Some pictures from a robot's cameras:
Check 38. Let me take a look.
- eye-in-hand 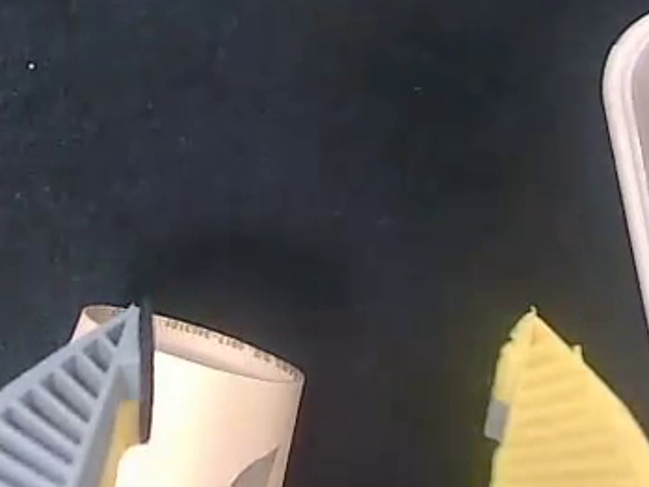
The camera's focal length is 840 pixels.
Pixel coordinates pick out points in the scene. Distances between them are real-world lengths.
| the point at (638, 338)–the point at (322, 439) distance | 9 cm |
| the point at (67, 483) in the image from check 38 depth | 9 cm |
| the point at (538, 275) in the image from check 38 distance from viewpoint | 23 cm |
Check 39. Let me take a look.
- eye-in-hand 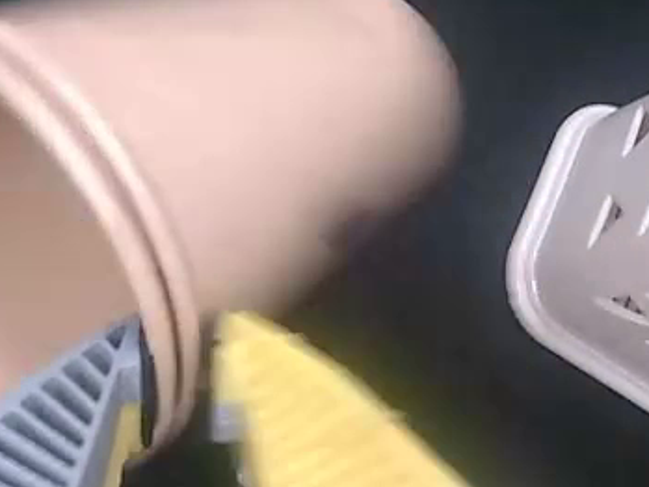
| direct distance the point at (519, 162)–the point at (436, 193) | 3 cm |
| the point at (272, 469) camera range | 10 cm |
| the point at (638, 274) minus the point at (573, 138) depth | -4 cm |
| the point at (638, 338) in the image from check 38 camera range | 23 cm |
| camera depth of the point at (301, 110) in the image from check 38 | 21 cm |
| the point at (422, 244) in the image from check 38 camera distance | 22 cm |
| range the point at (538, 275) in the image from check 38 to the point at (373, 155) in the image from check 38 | 5 cm |
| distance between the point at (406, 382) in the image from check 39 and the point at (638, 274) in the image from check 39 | 6 cm |
